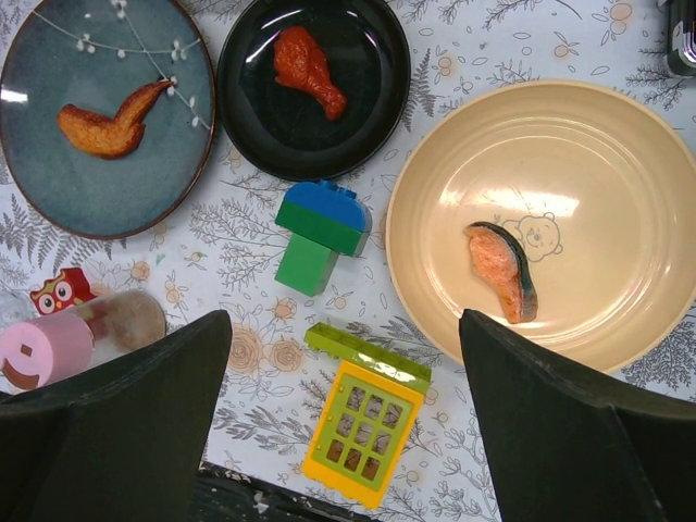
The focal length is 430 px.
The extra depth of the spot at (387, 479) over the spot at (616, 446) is 24 cm.
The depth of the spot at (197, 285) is 37 cm.
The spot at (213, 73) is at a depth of 33 cm.
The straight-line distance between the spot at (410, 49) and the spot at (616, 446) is 31 cm.
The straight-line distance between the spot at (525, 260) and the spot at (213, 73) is 27 cm.
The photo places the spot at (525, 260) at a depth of 30 cm.
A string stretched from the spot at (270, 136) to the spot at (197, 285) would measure 14 cm.
